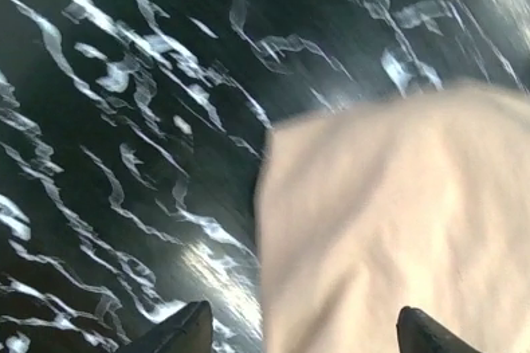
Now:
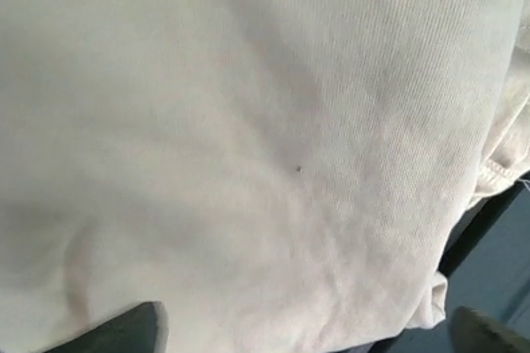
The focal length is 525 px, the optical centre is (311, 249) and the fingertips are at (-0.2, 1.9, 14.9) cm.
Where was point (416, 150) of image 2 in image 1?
[518, 280]
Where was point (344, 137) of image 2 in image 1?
[486, 265]
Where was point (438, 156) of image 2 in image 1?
[527, 286]
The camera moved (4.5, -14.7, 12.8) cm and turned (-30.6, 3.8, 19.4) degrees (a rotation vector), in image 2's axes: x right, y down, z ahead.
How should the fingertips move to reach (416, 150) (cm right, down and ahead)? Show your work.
Match in image 1: (518, 280)
Lens distortion: small
Without the rotation = (518, 280) rotated by (30.6, -3.8, -19.4) degrees = (454, -92)
Parallax in y = -92 - 150 = -242 px
Pixels from centre = -92 - 249 = -341 px
Depth = (focal length * move down - pixels from centre * move ahead) / parallax = (525 * (-14.7) - (-341) * 12.8) / (-242) = (-7717.5 - (-4364.8)) / (-242) = -3352.7 / (-242) = 13.9 cm
Right of the camera = (x - centre x) * depth / focal length = (416 - 311) * 13.9 / 525 = 2.8 cm
Down from the camera = (y - centre y) * depth / focal length = (150 - 249) * 13.9 / 525 = -2.6 cm
From the fingertips = (right, down, depth) - fingertips = (2.8, -2.6, 13.9) - (-0.2, 1.9, 14.9) = (3.0, -4.5, -1.0) cm
Would the fingertips close on that exact spot? no
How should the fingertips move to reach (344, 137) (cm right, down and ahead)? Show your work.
Match in image 1: (486, 265)
Lens distortion: small
Without the rotation = (486, 265) rotated by (30.6, -3.8, -19.4) degrees = (416, -99)
Parallax in y = -99 - 137 = -236 px
Pixels from centre = -99 - 249 = -348 px
Depth = (focal length * move down - pixels from centre * move ahead) / parallax = (525 * (-14.7) - (-348) * 12.8) / (-236) = (-7717.5 - (-4454.4)) / (-236) = -3263.1 / (-236) = 13.8 cm
Right of the camera = (x - centre x) * depth / focal length = (344 - 311) * 13.8 / 525 = 0.9 cm
Down from the camera = (y - centre y) * depth / focal length = (137 - 249) * 13.8 / 525 = -2.9 cm
From the fingertips = (right, down, depth) - fingertips = (0.9, -2.9, 13.8) - (-0.2, 1.9, 14.9) = (1.1, -4.8, -1.1) cm
Would the fingertips close on that exact spot? no
